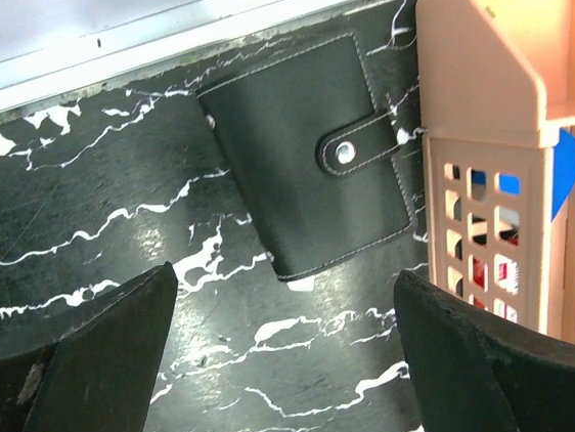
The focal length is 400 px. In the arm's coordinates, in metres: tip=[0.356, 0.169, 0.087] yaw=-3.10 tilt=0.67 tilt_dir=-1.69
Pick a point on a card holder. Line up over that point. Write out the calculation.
Card holder: at (305, 136)
Where the gripper would land: (270, 243)
Gap right in the picture ≈ 0.016 m
Gap up in the picture ≈ 0.052 m
Picture right, in the arm's axes = (cos(yaw), sin(yaw)) = (cos(-3.10), sin(-3.10)) = (-0.999, -0.042)
Picture up, in the arm's axes = (-sin(yaw), cos(yaw)) = (0.042, -0.999)
Move = gap right × picture right + gap up × picture up = 0.016 × (-0.999, -0.042) + 0.052 × (0.042, -0.999) = (-0.014, -0.053) m
Goal = tip + move = (0.356, 0.169) + (-0.014, -0.053) = (0.342, 0.116) m
Length of the move = √((-0.014)² + (-0.053)²) = 0.055 m
Lined up to begin with (within 0.02 m)? 0.055 ≥ 0.02, so no
